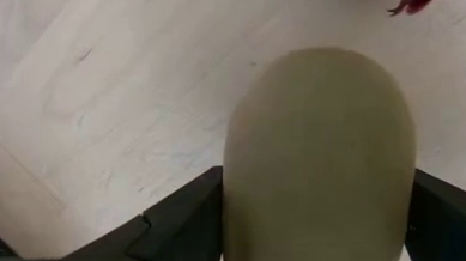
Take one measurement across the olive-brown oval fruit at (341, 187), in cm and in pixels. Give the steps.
Real size ≈ 4.2 cm
Endpoints: (224, 187), (411, 187)
Apparent size = 411 − 224 = 187 px
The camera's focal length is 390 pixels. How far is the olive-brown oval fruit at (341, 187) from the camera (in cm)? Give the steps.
Distance = focal length × real size / apparent size = 390 × 4.2 / 187 = 8.8 cm
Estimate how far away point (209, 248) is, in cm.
8.6
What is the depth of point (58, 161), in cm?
14.2
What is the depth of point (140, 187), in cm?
14.0
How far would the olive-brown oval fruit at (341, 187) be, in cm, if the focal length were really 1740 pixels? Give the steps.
Distance = focal length × real size / apparent size = 1740 × 4.2 / 187 = 39.1 cm
